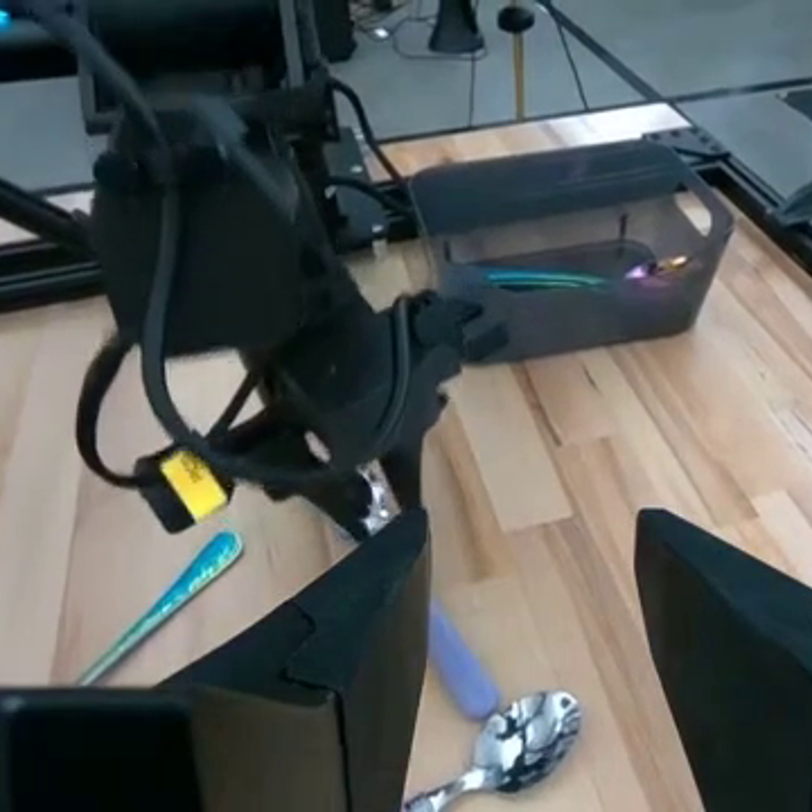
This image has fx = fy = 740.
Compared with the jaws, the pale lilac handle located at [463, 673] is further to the left in the image.
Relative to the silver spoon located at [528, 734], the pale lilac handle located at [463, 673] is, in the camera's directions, 28mm left, 13mm up and 35mm forward.
